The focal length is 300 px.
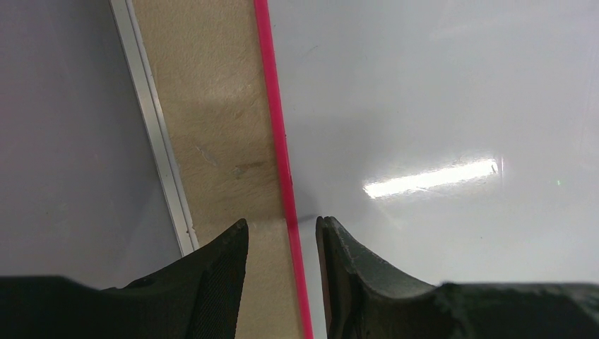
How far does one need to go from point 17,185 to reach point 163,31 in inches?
3.28

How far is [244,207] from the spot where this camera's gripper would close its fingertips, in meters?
0.029

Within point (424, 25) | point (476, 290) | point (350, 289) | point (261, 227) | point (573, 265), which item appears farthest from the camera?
point (573, 265)

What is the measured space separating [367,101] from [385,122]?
0.014 metres

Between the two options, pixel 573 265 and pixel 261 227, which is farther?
pixel 573 265

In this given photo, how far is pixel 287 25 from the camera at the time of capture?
0.135 m

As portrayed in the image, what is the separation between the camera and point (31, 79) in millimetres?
118

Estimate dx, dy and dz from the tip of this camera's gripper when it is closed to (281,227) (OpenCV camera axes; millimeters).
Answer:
(-5, 6, 19)

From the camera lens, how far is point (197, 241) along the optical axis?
16.7cm

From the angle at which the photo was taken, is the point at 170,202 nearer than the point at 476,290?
No

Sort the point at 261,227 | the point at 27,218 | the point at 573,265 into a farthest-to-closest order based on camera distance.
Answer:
the point at 573,265 → the point at 261,227 → the point at 27,218

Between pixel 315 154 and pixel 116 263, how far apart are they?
0.398 ft

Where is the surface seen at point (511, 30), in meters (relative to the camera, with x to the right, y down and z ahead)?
(0.099, -0.067, 0.142)

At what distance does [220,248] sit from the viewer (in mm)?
102

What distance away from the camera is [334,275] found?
0.341 feet

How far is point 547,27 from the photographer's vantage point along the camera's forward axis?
0.470 feet

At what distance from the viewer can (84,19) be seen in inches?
5.08

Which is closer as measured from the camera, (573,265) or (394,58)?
(394,58)

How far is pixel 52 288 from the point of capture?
33 mm

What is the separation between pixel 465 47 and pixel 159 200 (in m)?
0.171

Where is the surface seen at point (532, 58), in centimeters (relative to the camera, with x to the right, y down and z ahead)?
(11.2, -5.6, 14.7)

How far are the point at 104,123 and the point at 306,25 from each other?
10.6cm

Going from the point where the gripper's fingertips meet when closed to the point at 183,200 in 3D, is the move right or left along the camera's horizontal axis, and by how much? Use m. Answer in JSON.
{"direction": "left", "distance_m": 0.056}

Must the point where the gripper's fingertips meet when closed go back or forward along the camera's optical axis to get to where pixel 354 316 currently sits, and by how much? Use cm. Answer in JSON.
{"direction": "back", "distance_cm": 8.0}

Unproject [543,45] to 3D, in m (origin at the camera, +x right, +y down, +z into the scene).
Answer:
(0.116, -0.061, 0.146)

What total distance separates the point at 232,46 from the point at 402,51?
80mm

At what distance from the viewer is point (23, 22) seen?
0.116 meters
